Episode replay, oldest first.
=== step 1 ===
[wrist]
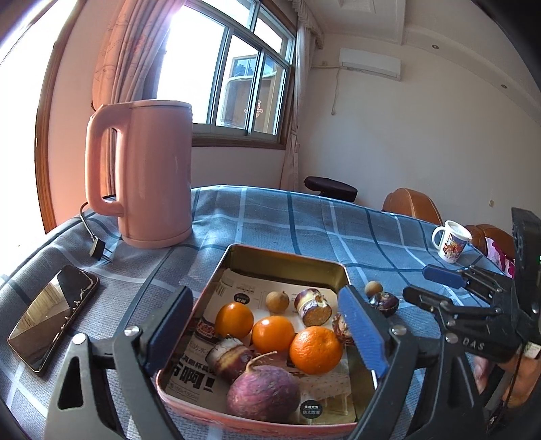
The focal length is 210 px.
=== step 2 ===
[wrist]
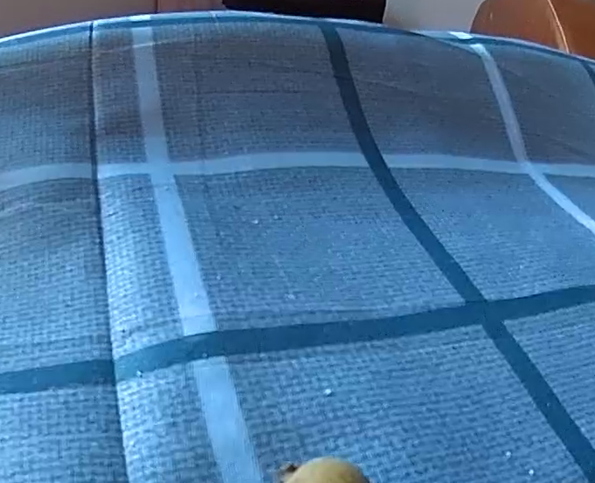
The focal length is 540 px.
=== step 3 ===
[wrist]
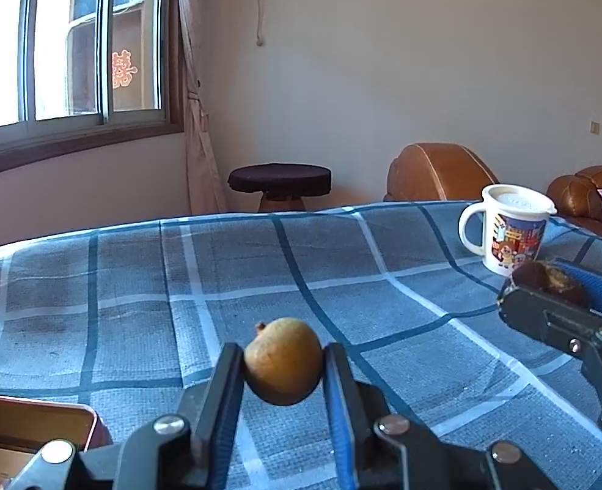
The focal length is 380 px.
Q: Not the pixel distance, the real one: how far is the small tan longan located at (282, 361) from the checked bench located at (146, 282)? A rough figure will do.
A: 11 inches
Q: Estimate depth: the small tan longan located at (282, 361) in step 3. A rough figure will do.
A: 4 inches
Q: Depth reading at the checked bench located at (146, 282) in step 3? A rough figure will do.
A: 13 inches
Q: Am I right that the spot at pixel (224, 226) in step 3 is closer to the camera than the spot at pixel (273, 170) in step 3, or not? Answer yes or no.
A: yes
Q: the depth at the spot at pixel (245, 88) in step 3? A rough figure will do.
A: 93 inches
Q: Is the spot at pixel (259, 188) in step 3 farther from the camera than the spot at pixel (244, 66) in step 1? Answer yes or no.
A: yes
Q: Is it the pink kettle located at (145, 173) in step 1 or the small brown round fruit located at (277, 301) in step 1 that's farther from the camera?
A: the pink kettle
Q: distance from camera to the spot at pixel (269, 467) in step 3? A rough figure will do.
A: 7 inches
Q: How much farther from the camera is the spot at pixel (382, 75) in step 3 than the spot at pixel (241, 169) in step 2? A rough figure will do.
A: 78 inches
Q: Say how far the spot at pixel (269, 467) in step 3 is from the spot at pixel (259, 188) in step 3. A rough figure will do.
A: 75 inches
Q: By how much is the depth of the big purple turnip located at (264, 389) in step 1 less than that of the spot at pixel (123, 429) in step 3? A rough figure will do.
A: 4 inches
